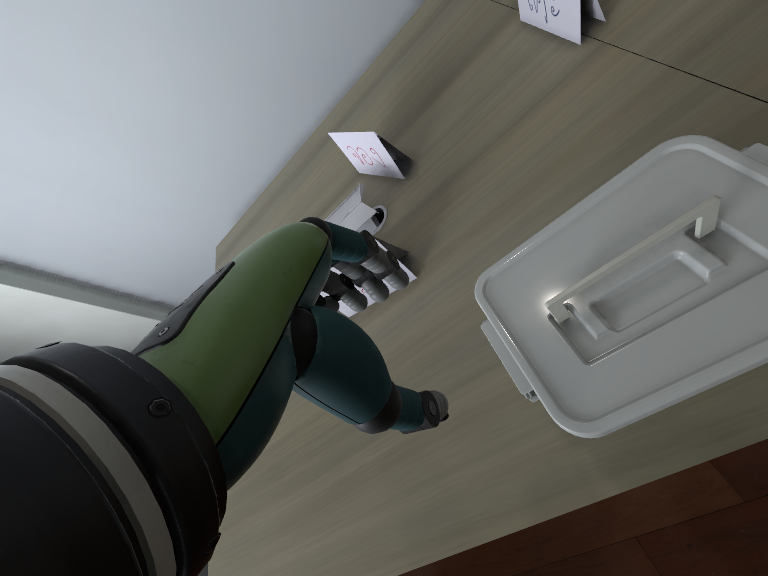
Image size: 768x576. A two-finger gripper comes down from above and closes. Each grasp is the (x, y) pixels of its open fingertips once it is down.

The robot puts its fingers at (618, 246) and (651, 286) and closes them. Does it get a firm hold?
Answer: Yes

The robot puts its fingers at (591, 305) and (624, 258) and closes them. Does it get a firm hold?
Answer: No

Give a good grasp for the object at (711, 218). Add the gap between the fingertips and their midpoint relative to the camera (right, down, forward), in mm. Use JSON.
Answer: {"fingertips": [[615, 249], [651, 284]], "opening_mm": 42, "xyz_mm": [217, -19, 278]}

